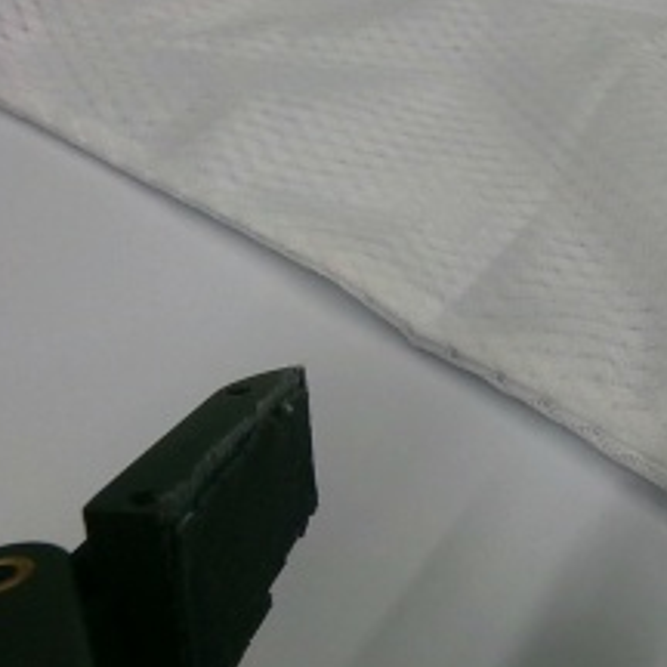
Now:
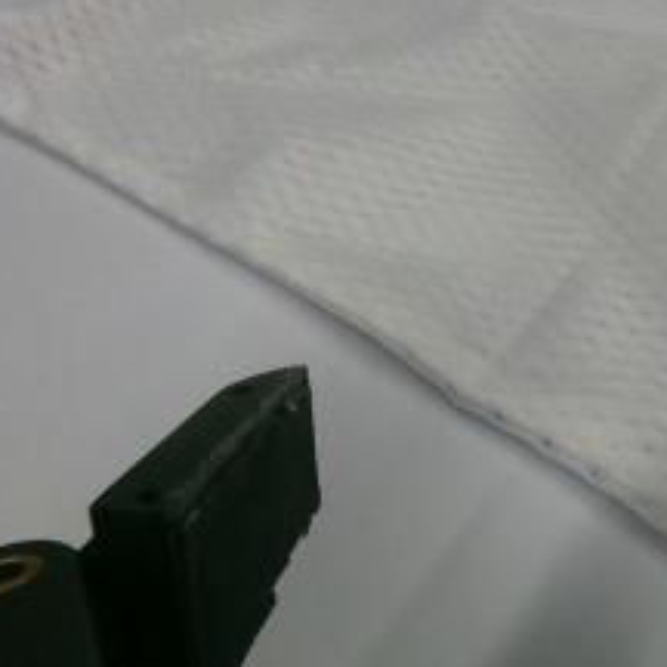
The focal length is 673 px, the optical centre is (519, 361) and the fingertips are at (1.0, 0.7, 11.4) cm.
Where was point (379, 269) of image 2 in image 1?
[340, 221]
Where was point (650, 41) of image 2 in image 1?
[604, 14]
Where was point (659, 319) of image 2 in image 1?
[610, 265]
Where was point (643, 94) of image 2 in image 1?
[597, 61]
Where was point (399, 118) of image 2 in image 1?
[362, 85]
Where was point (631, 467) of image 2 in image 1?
[581, 397]
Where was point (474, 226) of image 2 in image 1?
[433, 184]
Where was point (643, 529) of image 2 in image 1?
[593, 455]
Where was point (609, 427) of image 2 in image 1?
[560, 361]
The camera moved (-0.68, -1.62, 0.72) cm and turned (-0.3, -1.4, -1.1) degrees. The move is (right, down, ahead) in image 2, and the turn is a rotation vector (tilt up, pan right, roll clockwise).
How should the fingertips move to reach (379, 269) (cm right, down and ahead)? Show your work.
Same point in image 1: (340, 221)
Lens distortion: small
Without the rotation = (340, 221) rotated by (0.3, 1.4, 1.1) degrees = (360, 215)
Disparity in y = 215 - 269 = -54 px
Pixels from centre = 215 - 361 = -146 px
Depth = (focal length × move down - pixels from centre × move ahead) / disparity = (673 × (-1.62) - (-146) × 0.72) / (-54) = (-1090.26 - (-105.12)) / (-54) = -985.14 / (-54) = 18.2 cm
Right of the camera = (x - centre x) × depth / focal length = (379 - 519) × 18.2 / 673 = -3.8 cm
Down from the camera = (y - centre y) × depth / focal length = (269 - 361) × 18.2 / 673 = -2.5 cm
Offset = (right, down, depth) - fingertips = (-3.8, -2.5, 18.2) - (1.0, 0.7, 11.4) = (-4.8, -3.2, 6.8) cm
Would the fingertips close on that exact spot? no
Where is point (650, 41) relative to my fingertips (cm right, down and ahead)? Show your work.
Same point in image 1: (604, 14)
Lens distortion: small
Without the rotation = (604, 14) rotated by (0.3, 1.4, 1.1) degrees = (628, 10)
Disparity in y = 10 - 41 = -31 px
Pixels from centre = 10 - 361 = -351 px
Depth = (focal length × move down - pixels from centre × move ahead) / disparity = (673 × (-1.62) - (-351) × 0.72) / (-31) = (-1090.26 - (-252.72)) / (-31) = -837.54 / (-31) = 27.0 cm
Right of the camera ≈ 5.3 cm
Down from the camera ≈ -13.0 cm
Offset = (right, down, depth) - fingertips = (5.3, -13.0, 27.0) - (1.0, 0.7, 11.4) = (4.3, -13.7, 15.6) cm
Would the fingertips close on that exact spot? no
